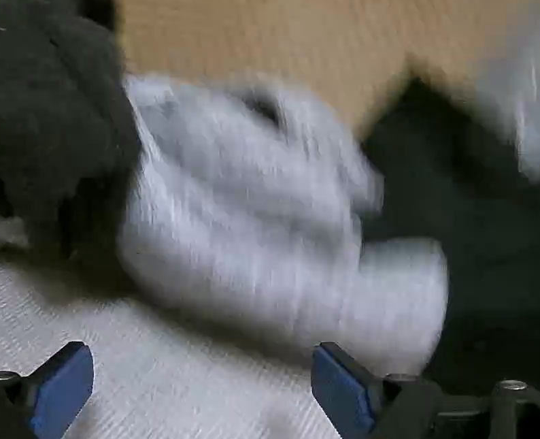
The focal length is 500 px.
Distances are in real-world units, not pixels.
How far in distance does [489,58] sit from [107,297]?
46.0cm

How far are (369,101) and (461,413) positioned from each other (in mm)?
448

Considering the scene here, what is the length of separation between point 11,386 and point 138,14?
0.446m

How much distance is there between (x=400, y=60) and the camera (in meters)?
0.497

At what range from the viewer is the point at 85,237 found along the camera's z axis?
0.745ft

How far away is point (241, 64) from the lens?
49.1 centimetres

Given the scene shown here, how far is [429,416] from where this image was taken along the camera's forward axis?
0.090m

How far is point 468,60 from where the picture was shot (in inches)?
19.62

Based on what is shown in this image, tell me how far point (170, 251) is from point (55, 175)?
0.058m

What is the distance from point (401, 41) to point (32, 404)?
0.489 metres

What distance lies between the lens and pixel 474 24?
19.10 inches

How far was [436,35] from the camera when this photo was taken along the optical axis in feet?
1.607

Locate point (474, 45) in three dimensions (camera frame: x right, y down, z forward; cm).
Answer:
(22.0, -18.3, 49.3)

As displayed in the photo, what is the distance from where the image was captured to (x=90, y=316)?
22.4cm

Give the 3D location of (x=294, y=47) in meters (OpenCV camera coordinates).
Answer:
(0.027, -0.169, 0.488)

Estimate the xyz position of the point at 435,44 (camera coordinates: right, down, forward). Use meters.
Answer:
(0.175, -0.180, 0.493)

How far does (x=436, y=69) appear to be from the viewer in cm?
50.0
